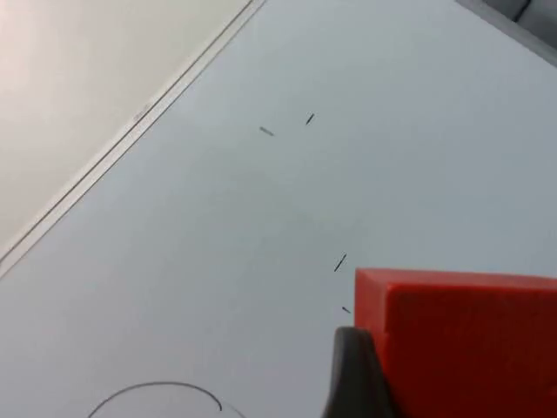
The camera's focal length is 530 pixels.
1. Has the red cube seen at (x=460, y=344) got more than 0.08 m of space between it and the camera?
yes
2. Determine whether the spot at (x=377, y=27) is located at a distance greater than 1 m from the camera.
no
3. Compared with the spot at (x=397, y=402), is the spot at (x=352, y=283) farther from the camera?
yes
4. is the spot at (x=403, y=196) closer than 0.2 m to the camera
no
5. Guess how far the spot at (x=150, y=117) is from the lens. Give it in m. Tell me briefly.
Maybe 0.460 m.
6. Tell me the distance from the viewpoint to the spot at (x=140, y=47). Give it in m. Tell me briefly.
Approximately 0.484 m.
